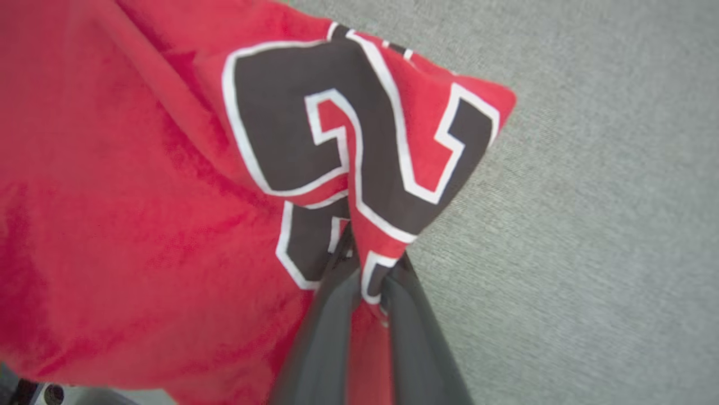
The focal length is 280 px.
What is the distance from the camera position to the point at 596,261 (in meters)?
0.127

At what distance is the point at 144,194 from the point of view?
103mm

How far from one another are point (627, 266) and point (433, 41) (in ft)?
0.461

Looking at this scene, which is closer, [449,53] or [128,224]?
[128,224]

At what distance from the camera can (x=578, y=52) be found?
12.9 cm

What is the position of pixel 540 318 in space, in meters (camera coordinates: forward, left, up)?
(0.125, -0.084, -0.054)

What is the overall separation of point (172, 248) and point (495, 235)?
0.438ft

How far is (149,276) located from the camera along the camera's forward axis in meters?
0.103

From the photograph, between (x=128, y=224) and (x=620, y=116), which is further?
(x=620, y=116)

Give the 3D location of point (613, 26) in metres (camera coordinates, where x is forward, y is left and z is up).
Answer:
(0.133, -0.129, 0.089)

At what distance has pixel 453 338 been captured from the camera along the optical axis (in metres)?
0.124

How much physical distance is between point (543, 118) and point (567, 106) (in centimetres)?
1.4

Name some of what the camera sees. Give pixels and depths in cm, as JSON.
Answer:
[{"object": "garment", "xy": [169, 197], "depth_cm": 10.3}]

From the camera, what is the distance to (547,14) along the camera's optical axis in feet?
0.424

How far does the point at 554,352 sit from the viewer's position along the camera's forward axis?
0.126 metres

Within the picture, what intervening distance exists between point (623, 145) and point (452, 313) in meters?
0.116

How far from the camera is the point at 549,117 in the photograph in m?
0.126
